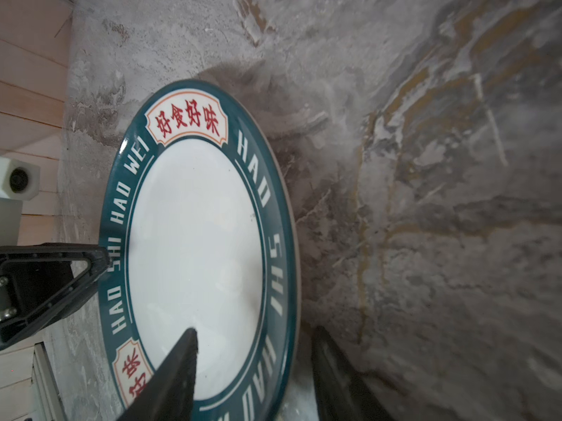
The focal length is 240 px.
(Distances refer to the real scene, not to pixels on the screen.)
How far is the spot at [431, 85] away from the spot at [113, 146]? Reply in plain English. The segment joining the spot at [431, 85] and the spot at [113, 146] has a length of 290 mm.
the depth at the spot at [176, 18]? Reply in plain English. The spot at [176, 18] has a depth from the camera of 178 mm.
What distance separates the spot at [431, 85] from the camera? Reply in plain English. The range from the camera to the spot at [431, 85] is 82 mm.
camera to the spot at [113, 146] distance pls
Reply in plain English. The depth of the spot at [113, 146] is 245 mm.
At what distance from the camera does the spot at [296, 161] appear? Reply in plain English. In this image, the depth of the spot at [296, 161] is roughly 110 mm.
